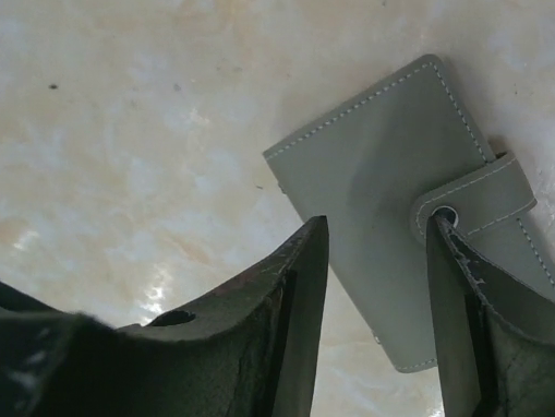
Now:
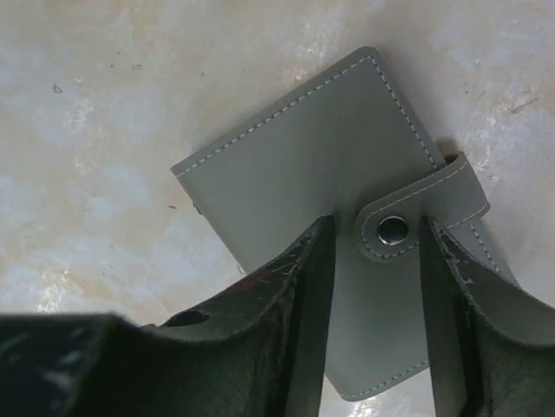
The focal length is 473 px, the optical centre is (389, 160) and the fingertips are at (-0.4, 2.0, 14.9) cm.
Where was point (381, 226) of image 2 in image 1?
[434, 214]
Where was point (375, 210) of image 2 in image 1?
[429, 199]
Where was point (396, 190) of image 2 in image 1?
[448, 182]
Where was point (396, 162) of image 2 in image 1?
[450, 156]
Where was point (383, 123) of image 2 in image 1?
[440, 122]
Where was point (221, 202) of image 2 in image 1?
[301, 184]
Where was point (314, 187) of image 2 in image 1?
[377, 176]
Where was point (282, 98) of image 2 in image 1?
[355, 97]
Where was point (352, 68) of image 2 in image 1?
[416, 72]
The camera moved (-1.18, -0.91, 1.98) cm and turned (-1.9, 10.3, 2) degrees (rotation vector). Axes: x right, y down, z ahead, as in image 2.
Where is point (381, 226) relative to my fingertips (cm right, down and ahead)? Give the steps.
Match in image 1: (434, 214)
Lens distortion: small
Without the rotation = (434, 214) rotated by (1.9, -10.3, -2) degrees = (350, 198)
Disparity in x = 350 - 381 = -31 px
Pixels from centre = 350 - 389 = -39 px
Depth = (focal length * move right - pixels from centre * move ahead) / disparity = (473 * (-1.18) - (-39) * 1.98) / (-31) = (-558.14 - (-77.22)) / (-31) = -480.92 / (-31) = 15.5 cm
Right of the camera = (x - centre x) * depth / focal length = (381 - 389) * 15.5 / 473 = -0.3 cm
Down from the camera = (y - centre y) * depth / focal length = (226 - 160) * 15.5 / 473 = 2.2 cm
From the fingertips = (right, down, depth) - fingertips = (-0.3, 2.2, 15.5) - (-0.4, 2.0, 14.9) = (0.1, 0.2, 0.6) cm
Between the fingers? yes
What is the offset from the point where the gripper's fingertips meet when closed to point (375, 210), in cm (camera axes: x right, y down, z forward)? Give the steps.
Match in image 1: (429, 199)
Lens distortion: small
Without the rotation = (429, 199) rotated by (1.9, -10.3, -2) degrees = (345, 183)
Disparity in x = 345 - 375 = -30 px
Pixels from centre = 345 - 389 = -44 px
Depth = (focal length * move right - pixels from centre * move ahead) / disparity = (473 * (-1.18) - (-44) * 1.98) / (-30) = (-558.14 - (-87.12)) / (-30) = -471.02 / (-30) = 15.7 cm
Right of the camera = (x - centre x) * depth / focal length = (375 - 389) * 15.7 / 473 = -0.5 cm
Down from the camera = (y - centre y) * depth / focal length = (210 - 160) * 15.7 / 473 = 1.7 cm
From the fingertips = (right, down, depth) - fingertips = (-0.5, 1.7, 15.7) - (-0.4, 2.0, 14.9) = (-0.1, -0.3, 0.8) cm
Between the fingers? maybe
